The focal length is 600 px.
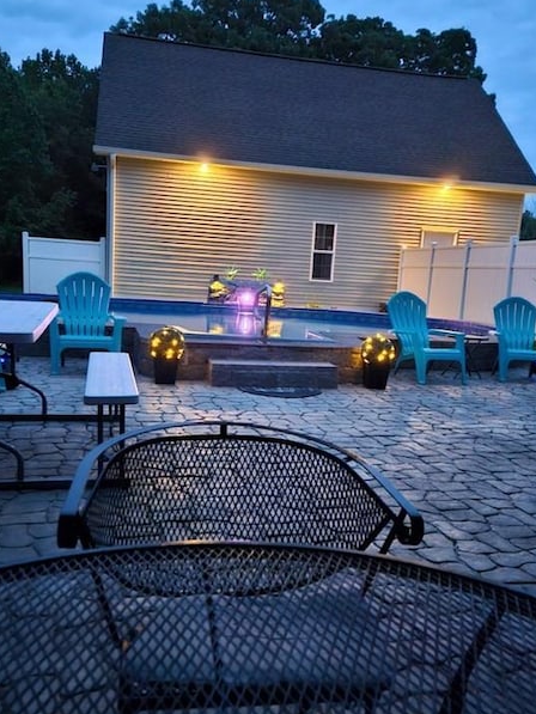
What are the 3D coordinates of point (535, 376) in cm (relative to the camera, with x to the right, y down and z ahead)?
(399, 29, 885)

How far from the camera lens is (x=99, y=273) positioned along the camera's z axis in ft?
46.4

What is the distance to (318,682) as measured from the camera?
0.87 metres

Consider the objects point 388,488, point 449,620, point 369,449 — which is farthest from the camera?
point 369,449

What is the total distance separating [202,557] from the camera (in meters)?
1.24

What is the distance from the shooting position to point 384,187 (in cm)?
1470

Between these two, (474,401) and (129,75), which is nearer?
(474,401)

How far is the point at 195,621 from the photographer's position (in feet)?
3.37

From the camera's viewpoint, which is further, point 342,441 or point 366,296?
point 366,296

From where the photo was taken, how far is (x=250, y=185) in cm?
1415

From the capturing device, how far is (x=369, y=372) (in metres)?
7.44

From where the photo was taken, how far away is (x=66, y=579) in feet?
4.11

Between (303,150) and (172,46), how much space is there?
555cm

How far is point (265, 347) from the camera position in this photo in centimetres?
778

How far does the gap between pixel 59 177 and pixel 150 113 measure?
15.7 meters

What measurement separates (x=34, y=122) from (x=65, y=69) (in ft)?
38.5

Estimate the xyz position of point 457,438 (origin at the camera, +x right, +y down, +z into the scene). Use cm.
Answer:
(166, 71, 517)

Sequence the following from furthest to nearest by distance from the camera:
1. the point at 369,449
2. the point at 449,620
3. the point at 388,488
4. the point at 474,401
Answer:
the point at 474,401 > the point at 369,449 > the point at 388,488 > the point at 449,620

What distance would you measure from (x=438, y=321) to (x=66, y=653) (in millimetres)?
12208

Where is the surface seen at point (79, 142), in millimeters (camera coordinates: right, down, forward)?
(-8892, -10084, 29107)

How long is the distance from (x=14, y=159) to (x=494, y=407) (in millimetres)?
24185

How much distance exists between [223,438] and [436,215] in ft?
46.2

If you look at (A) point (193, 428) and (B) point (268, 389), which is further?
(B) point (268, 389)
